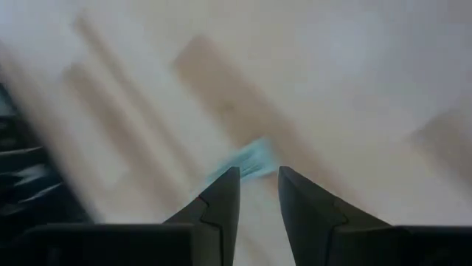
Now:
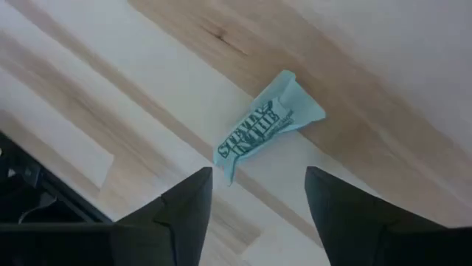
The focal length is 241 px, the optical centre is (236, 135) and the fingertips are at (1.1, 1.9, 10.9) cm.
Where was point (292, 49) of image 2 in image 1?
[268, 126]
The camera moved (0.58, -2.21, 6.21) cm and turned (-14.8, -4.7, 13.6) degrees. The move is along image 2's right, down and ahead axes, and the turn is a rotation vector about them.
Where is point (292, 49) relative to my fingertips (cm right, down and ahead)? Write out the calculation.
Match in image 1: (268, 126)
Lens distortion: small, but the parallax is too slight for a reliable depth
Depth: about 10.2 cm
Right of the camera = (x - centre x) * depth / focal length = (292 - 236) * 10.2 / 241 = 2.4 cm
Down from the camera = (y - centre y) * depth / focal length = (49 - 135) * 10.2 / 241 = -3.6 cm
Offset = (right, down, depth) - fingertips = (2.4, -3.6, 10.2) - (1.1, 1.9, 10.9) = (1.3, -5.5, -0.7) cm
Between the fingers? no
